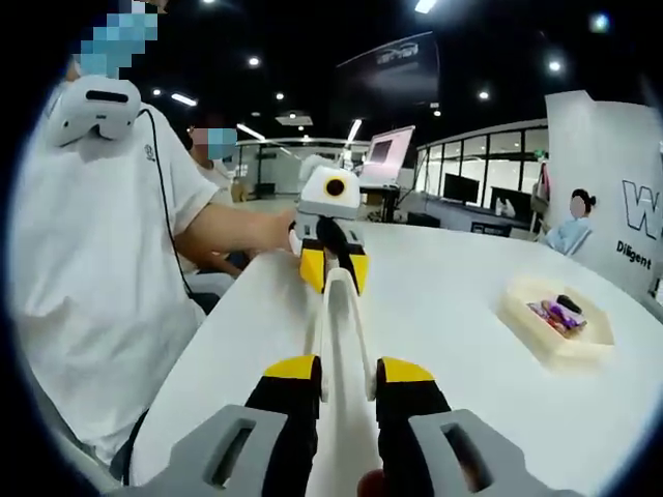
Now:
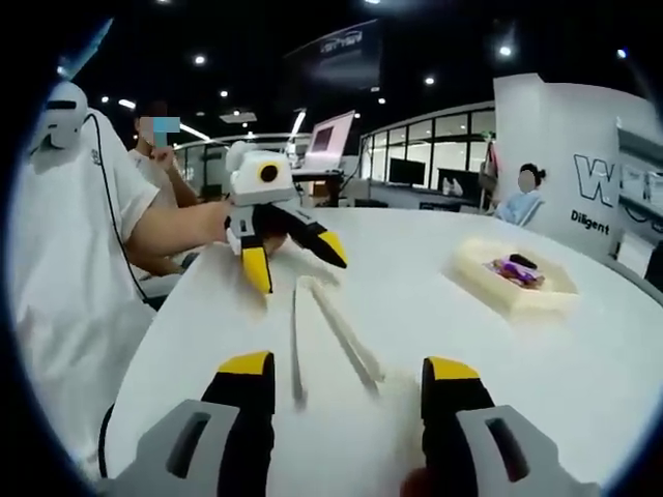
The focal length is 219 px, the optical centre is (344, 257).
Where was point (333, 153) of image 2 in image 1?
[390, 167]
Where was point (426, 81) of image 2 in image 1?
[480, 95]
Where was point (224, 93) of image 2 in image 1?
[279, 96]
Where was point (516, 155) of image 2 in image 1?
[567, 178]
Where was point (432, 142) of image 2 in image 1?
[486, 159]
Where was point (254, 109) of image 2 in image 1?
[310, 113]
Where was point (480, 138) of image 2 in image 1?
[533, 157]
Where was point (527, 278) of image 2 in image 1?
[571, 323]
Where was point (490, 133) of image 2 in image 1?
[543, 152]
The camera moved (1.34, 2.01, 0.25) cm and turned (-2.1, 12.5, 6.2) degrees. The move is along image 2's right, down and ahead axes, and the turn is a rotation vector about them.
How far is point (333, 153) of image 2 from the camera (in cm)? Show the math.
Match in image 1: (390, 167)
Lens distortion: too large to triangulate
Depth ≈ 75.8 cm
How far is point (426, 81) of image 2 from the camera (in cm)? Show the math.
Match in image 1: (480, 95)
Lens distortion: too large to triangulate
Depth ≈ 249.3 cm
